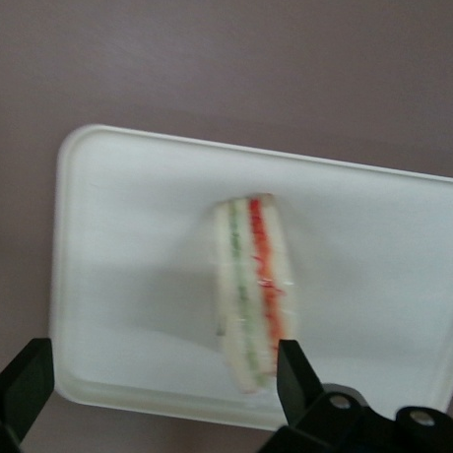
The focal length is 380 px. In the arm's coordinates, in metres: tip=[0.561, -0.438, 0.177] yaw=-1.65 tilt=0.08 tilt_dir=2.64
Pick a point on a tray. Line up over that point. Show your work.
Tray: pixel (398, 251)
Where the gripper would land: (187, 234)
Offset right in the image ≈ 0.185 m
Offset up in the image ≈ -0.015 m
Image right, in the arm's axes = (cos(yaw), sin(yaw)) = (cos(-1.65), sin(-1.65)) = (-0.079, -0.997)
Image up, in the arm's axes = (-sin(yaw), cos(yaw)) = (0.997, -0.079)
Move = offset right × image right + offset up × image up = 0.185 × (-0.079, -0.997) + (-0.015) × (0.997, -0.079) = (-0.030, -0.183) m
Goal = tip + move = (0.561, -0.438) + (-0.030, -0.183) = (0.531, -0.621) m
Length of the move = √((-0.030)² + (-0.183)²) = 0.185 m
Lined up to begin with (within 0.02 m)? 0.185 ≥ 0.02, so no
